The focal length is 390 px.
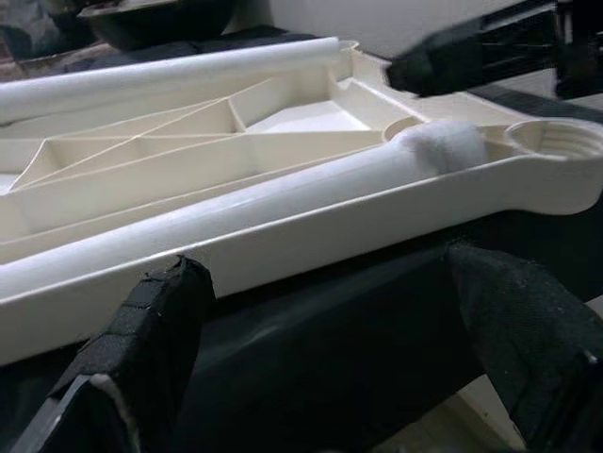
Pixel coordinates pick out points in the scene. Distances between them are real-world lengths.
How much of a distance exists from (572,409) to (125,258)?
0.158 metres

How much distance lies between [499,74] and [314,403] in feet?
0.563

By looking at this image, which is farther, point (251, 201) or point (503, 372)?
point (251, 201)

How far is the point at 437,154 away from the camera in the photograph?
186mm

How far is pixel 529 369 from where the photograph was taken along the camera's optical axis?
0.229ft

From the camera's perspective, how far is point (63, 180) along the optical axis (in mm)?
246

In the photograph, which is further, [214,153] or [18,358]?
[214,153]

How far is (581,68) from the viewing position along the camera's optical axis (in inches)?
6.22

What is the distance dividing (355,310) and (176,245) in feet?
0.278

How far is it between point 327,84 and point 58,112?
27.2 centimetres

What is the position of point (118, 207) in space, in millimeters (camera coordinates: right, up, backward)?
(-126, 13, -256)

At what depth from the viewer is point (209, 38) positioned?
31.71 inches

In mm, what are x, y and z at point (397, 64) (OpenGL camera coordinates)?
(46, 84, -202)

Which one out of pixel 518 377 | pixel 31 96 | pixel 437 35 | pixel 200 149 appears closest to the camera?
pixel 518 377

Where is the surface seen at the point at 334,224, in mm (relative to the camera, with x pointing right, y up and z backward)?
(11, 1, -170)

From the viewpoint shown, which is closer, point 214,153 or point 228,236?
point 228,236

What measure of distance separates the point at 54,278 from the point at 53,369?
0.038 metres

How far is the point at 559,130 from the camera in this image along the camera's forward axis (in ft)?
0.688

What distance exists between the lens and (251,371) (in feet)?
0.537

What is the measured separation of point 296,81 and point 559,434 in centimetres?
39.0

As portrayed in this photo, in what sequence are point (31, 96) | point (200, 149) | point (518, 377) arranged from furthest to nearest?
point (31, 96), point (200, 149), point (518, 377)

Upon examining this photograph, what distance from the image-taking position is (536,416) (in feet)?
0.225

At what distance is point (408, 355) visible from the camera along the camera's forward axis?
19.8cm
